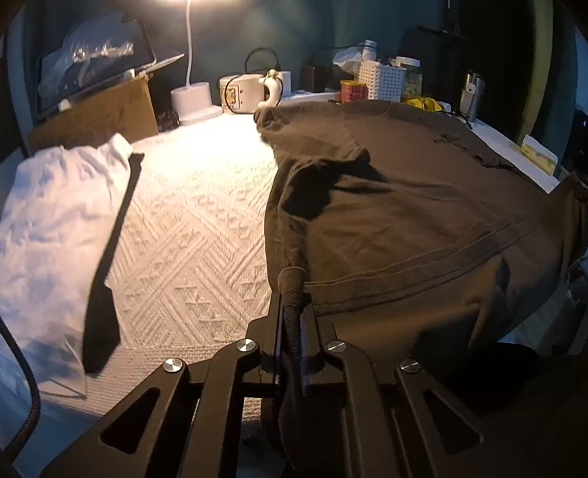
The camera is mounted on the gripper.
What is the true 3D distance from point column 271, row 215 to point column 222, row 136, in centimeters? 23.2 cm
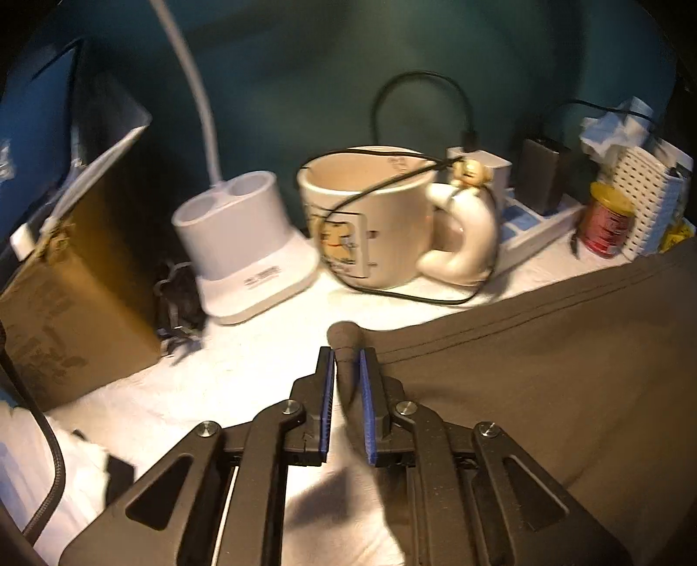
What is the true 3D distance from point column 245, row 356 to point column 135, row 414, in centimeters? 10.5 cm
